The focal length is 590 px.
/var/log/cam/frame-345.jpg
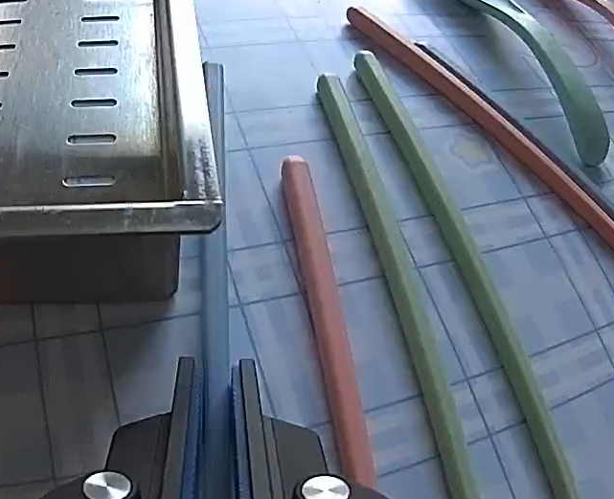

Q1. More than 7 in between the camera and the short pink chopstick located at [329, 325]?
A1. no

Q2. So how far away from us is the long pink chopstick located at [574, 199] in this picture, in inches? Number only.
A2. 7.4

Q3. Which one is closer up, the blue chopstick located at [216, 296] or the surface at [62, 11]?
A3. blue chopstick located at [216, 296]

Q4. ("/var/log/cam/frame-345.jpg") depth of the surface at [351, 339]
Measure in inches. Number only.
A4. 5.7

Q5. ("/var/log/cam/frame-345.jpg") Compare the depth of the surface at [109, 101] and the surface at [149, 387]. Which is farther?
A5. surface at [109, 101]

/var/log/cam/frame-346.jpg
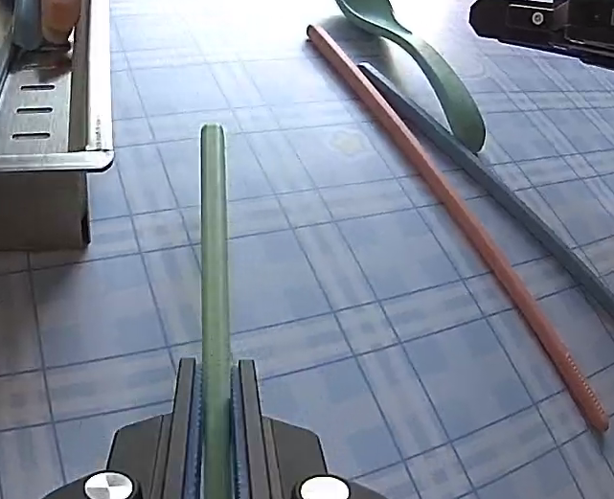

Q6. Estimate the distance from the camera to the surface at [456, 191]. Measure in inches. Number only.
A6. 8.8

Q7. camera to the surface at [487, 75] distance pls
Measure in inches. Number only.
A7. 12.0

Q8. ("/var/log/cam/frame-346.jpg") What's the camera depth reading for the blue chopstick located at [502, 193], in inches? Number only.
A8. 9.1

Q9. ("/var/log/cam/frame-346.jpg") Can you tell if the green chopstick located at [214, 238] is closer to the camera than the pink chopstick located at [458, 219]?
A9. yes

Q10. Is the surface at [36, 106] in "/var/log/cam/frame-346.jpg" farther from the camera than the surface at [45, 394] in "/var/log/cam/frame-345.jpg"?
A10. yes

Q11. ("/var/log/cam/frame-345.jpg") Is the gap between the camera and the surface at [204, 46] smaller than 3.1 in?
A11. no

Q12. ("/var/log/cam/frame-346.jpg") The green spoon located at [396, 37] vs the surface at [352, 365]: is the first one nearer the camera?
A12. no

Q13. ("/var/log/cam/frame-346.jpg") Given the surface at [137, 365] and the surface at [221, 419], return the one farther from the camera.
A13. surface at [137, 365]

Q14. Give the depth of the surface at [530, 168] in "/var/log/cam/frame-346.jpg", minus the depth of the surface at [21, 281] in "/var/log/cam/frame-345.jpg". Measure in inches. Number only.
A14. 5.2

